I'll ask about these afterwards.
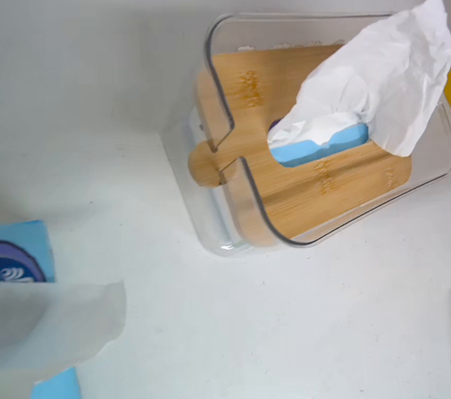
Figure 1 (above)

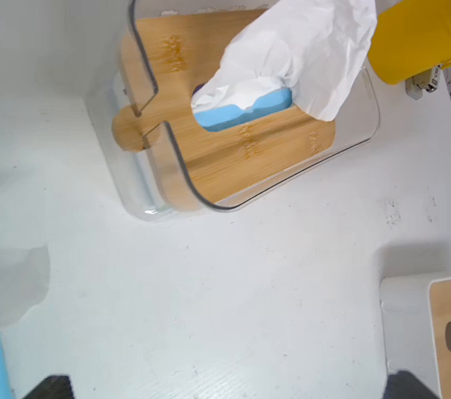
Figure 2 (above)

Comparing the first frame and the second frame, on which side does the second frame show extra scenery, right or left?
right

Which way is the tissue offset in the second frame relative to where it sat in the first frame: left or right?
left

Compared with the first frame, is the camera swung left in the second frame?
no

